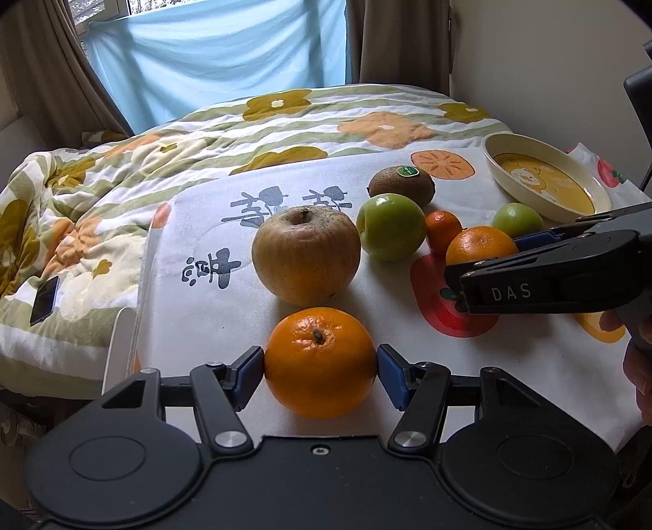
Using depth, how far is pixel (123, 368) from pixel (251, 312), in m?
0.103 m
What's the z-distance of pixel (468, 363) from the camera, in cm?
18.1 cm
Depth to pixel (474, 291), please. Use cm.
12.6 cm
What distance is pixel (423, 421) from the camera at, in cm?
6.8 cm
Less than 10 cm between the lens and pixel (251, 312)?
no
